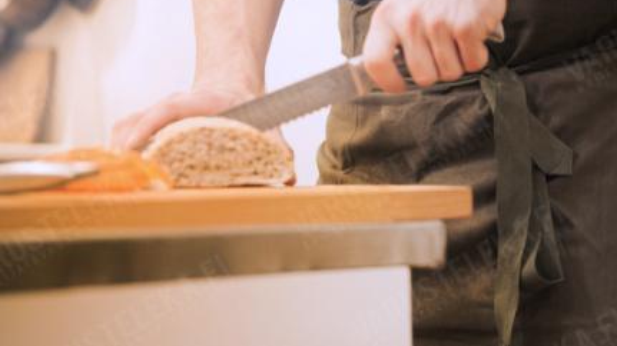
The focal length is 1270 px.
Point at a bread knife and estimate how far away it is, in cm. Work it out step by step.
Location: (314, 93)
Edge pixels: (225, 116), (503, 30)
Span in the image = √((503 − 225)² + (116 − 30)²) = 291 px
Actual span ≈ 26.0 cm
Distance from the camera = focal length × actual span ÷ span in the image = 1270 × 26.0 ÷ 291 = 113.5 cm
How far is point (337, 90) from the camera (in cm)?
112.5
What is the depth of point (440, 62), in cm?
107.5
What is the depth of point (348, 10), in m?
1.249
